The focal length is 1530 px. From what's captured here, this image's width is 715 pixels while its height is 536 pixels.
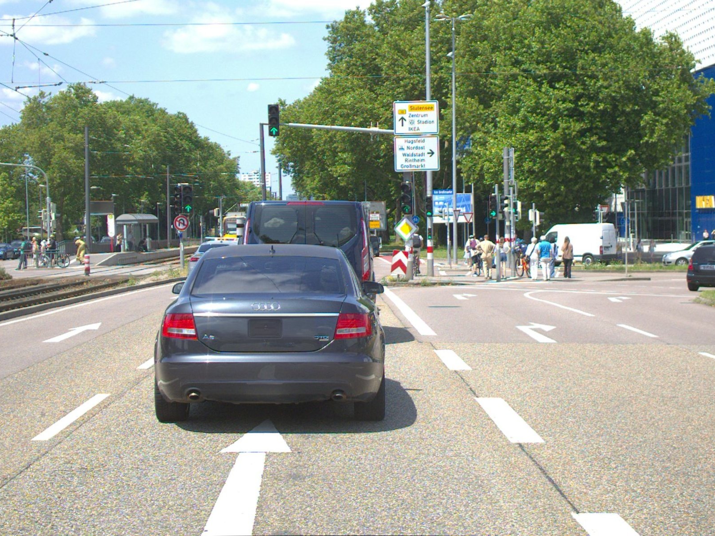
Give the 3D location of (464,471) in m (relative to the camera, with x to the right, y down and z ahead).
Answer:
(0.70, 1.32, 10.03)

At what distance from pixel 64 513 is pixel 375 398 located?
3.67 meters

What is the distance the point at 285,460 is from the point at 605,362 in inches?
346

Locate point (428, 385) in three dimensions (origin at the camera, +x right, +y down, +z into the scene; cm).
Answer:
(72, 118, 1555)

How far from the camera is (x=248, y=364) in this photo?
37.2 feet

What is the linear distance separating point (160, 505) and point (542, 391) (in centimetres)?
695

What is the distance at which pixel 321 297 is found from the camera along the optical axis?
1152 centimetres

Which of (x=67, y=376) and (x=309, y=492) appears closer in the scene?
(x=309, y=492)

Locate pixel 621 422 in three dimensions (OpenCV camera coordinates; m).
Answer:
(2.17, 1.26, 12.61)

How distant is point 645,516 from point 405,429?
12.2ft

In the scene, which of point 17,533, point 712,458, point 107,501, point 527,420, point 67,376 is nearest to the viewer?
point 17,533

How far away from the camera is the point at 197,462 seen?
10264 millimetres

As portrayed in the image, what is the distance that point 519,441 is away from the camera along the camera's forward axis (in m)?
11.4

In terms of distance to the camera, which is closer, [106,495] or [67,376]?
[106,495]

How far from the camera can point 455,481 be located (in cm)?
957

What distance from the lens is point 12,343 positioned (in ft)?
70.1

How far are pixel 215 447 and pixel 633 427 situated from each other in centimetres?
342

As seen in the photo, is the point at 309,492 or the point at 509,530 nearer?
the point at 509,530

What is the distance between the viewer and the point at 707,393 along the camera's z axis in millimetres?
14964

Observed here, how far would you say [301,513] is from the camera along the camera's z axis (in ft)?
27.7

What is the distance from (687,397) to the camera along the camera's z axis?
14.5 m

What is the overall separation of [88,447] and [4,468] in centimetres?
110

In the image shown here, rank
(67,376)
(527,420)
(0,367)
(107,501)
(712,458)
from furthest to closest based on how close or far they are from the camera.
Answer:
(0,367) → (67,376) → (527,420) → (712,458) → (107,501)
